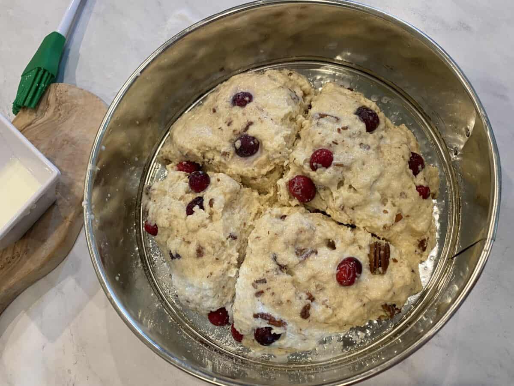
(1) Estimate the true distance between the chopped pecan located at 270,319 and the scone dough wedge located at 311,279.
(A) 7.0cm
(B) 3.3cm
Solution: (B) 3.3cm
(2) Of pixel 54,50 and the scone dough wedge located at 311,279, which has the smaller depth?
(A) the scone dough wedge located at 311,279
(B) pixel 54,50
Solution: (A) the scone dough wedge located at 311,279
(3) Compute the depth of pixel 456,101 in camera coordinates.
(A) 147.5cm
(B) 36.5cm
(C) 73.4cm
Solution: (B) 36.5cm
(4) Report the depth value at the raw dough located at 287,224.
(A) 33.9cm
(B) 56.6cm
(C) 20.3cm
Solution: (A) 33.9cm
(5) Depth to the chopped pecan located at 270,319, please.
(A) 14.3cm
(B) 21.8cm
(C) 33.3cm
(D) 9.4cm
Solution: (C) 33.3cm
(6) What's the distance between pixel 292,43 and the raw dough located at 287,224?
(A) 6.8cm
(B) 26.6cm
(C) 13.5cm
(D) 52.8cm
Solution: (C) 13.5cm
(7) How far is pixel 292,43 from me, looking through this camera?
(A) 19.0cm
(B) 39.8cm
Solution: (B) 39.8cm
(8) Estimate how far from the lens pixel 435,124 is.
(A) 73.6cm
(B) 20.4cm
(C) 38.8cm
Solution: (C) 38.8cm
